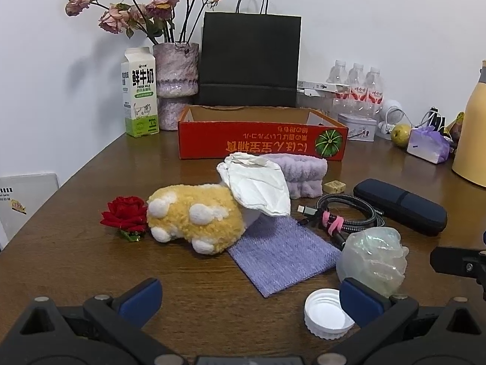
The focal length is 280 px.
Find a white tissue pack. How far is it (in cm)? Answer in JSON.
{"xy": [258, 183], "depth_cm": 27.3}
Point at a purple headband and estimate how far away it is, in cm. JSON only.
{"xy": [305, 174], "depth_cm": 35.1}
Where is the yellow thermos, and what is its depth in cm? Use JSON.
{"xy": [484, 127], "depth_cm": 45.5}
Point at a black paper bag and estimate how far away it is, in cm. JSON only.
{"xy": [251, 60], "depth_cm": 63.5}
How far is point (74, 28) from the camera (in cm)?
60.4
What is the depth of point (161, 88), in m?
0.636
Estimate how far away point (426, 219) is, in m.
0.304
